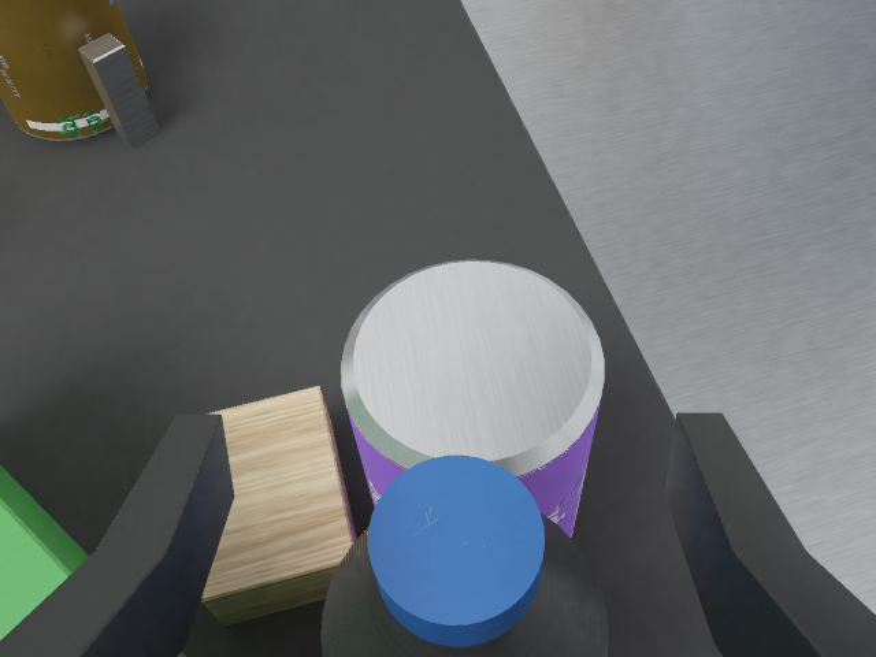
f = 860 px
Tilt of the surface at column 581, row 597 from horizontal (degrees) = 62
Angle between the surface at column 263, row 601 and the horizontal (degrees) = 90
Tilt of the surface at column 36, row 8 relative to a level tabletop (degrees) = 90
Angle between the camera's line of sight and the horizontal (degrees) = 55
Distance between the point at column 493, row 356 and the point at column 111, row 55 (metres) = 0.279
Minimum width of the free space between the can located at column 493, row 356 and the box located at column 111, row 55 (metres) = 0.231
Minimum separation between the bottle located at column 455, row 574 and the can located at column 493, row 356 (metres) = 0.007
